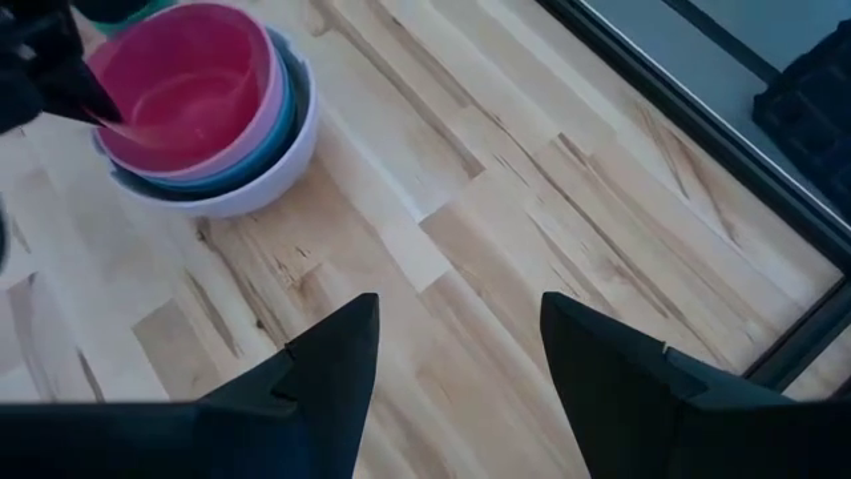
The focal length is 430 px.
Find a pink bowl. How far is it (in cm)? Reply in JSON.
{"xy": [188, 71], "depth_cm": 37.7}
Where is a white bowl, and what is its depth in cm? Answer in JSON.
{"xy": [243, 200], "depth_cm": 33.5}
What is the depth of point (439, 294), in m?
0.389
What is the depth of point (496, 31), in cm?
47.9
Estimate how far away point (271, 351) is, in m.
0.377
